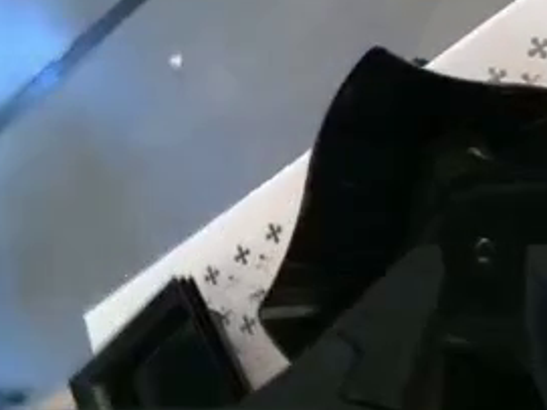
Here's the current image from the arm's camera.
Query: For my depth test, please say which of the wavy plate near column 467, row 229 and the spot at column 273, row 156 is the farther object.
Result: The spot at column 273, row 156 is the more distant one.
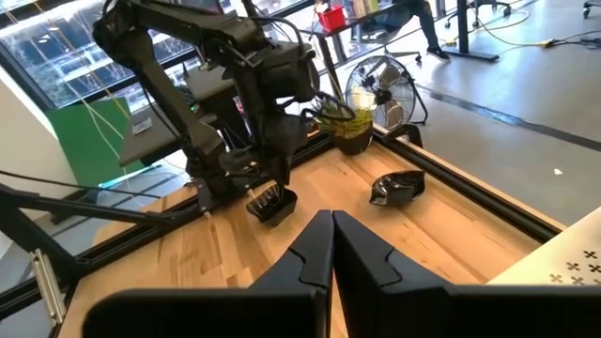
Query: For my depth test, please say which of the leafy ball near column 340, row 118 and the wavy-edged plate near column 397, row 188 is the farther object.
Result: The leafy ball is the more distant one.
